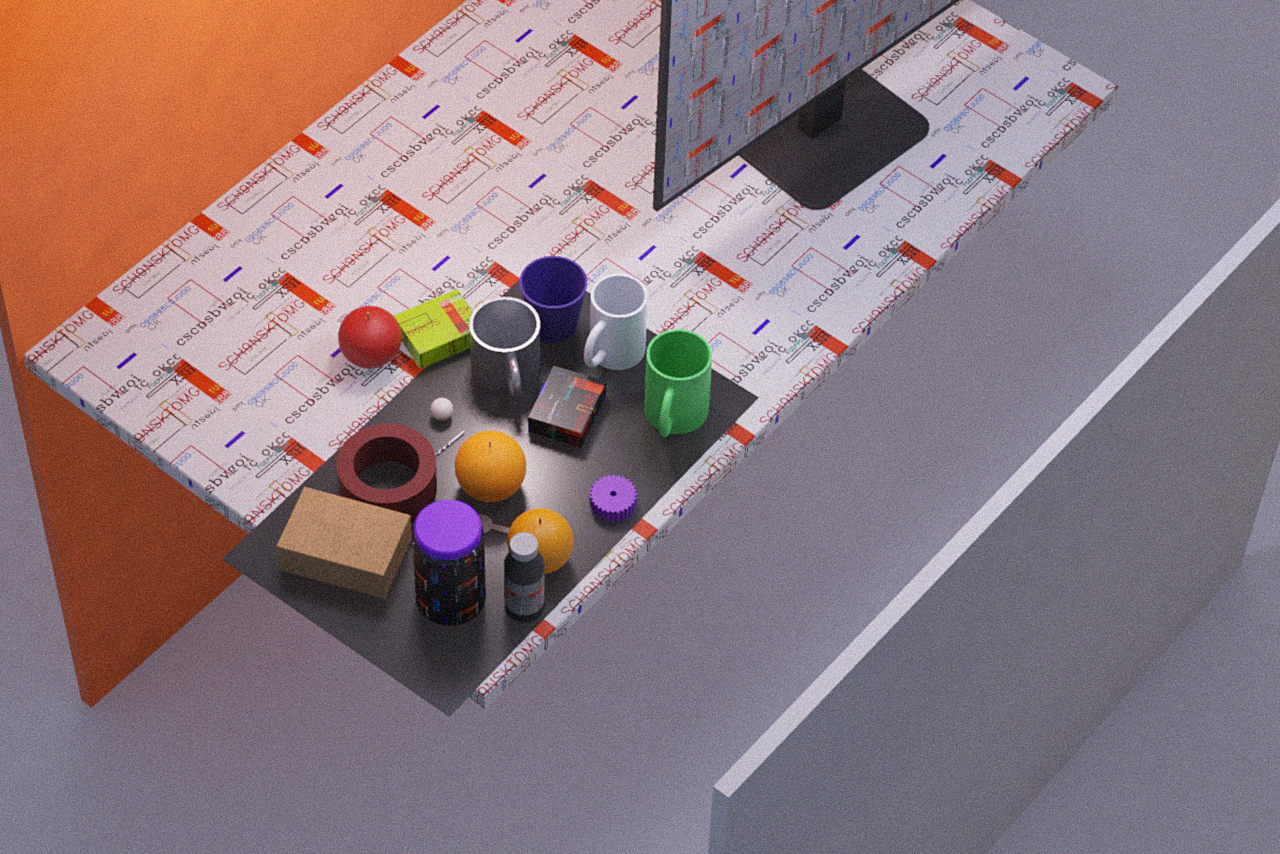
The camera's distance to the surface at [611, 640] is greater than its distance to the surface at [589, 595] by 2.9 feet.
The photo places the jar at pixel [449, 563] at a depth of 11.2 feet.
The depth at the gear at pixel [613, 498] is 11.8 feet.
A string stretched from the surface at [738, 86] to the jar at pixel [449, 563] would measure 2.3 feet.
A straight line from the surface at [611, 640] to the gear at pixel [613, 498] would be 2.8 feet long.
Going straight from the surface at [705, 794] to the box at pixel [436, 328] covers 2.9 feet.
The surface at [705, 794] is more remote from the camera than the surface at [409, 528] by 2.4 feet.
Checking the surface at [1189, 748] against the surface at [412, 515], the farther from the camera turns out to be the surface at [1189, 748].
